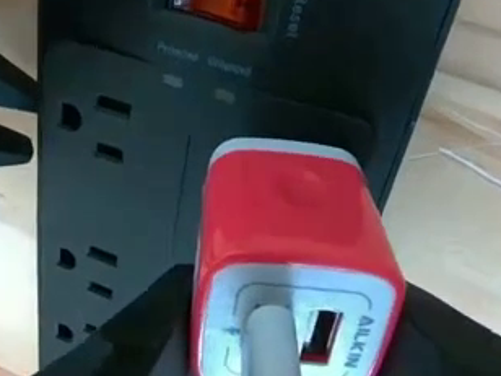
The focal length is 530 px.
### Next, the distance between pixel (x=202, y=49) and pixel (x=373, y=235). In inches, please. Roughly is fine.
2

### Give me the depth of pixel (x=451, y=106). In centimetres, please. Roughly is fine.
13

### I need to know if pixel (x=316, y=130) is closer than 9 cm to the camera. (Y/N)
N.

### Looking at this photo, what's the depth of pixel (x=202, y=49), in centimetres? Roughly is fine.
11

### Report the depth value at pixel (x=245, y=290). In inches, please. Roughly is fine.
3

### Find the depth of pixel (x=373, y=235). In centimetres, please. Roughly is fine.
8

